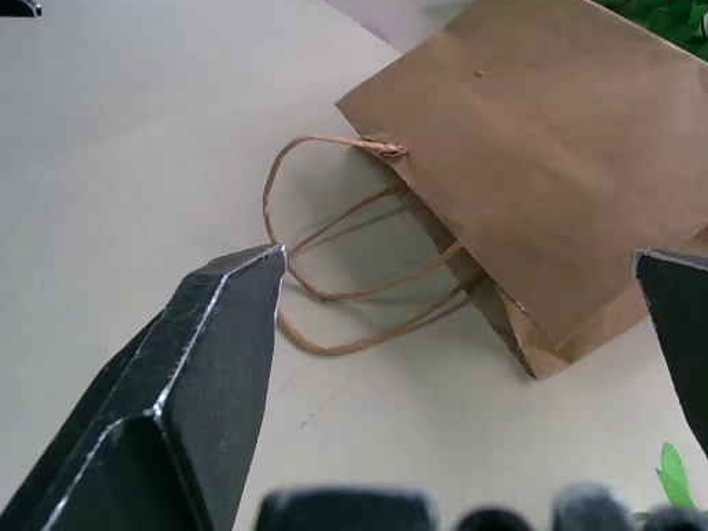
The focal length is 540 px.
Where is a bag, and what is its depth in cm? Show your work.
Pixel: (559, 141)
Opposite edges: (443, 253), (692, 55)
Span in pixels = √((692 − 443)² + (253 − 55)²) = 318 px
Actual span ≈ 15.7 cm
Depth = focal length × actual span ÷ span in pixels = 540 × 15.7 ÷ 318 = 26.7 cm
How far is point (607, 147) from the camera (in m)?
0.249
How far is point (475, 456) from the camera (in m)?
0.217
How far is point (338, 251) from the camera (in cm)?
28.7
